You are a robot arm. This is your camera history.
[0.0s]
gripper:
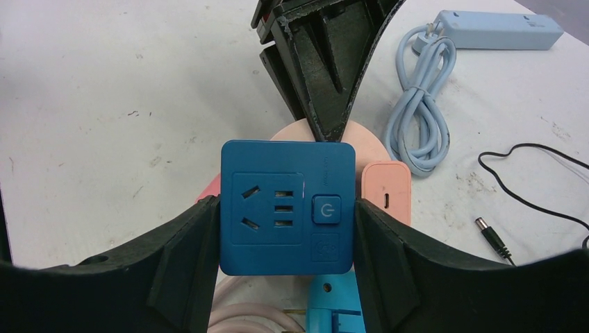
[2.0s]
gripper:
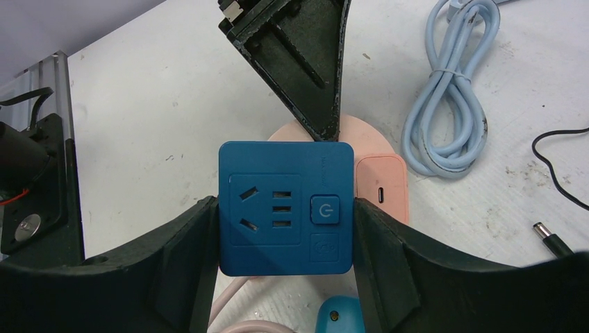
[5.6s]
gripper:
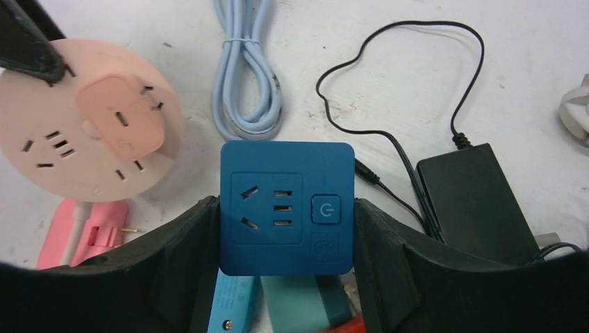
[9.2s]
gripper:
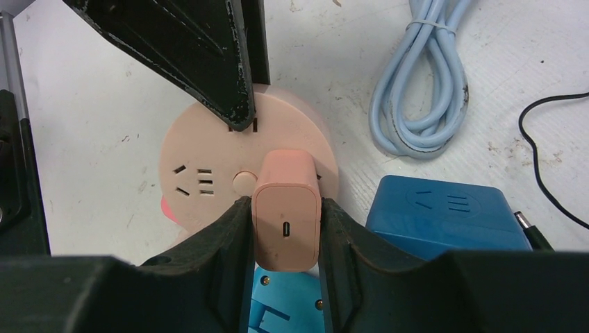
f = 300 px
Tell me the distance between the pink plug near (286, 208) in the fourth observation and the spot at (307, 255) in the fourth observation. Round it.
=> 2 centimetres.
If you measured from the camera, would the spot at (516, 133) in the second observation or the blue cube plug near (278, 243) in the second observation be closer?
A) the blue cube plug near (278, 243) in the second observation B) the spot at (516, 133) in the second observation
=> A
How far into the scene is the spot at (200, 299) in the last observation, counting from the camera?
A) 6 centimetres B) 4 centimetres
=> A
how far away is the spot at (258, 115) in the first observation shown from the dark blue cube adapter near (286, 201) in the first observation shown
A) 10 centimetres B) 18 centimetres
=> B
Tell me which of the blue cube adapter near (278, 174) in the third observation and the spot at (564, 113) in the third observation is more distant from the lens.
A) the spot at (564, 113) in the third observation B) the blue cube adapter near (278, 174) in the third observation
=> A
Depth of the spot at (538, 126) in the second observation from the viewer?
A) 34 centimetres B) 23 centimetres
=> B
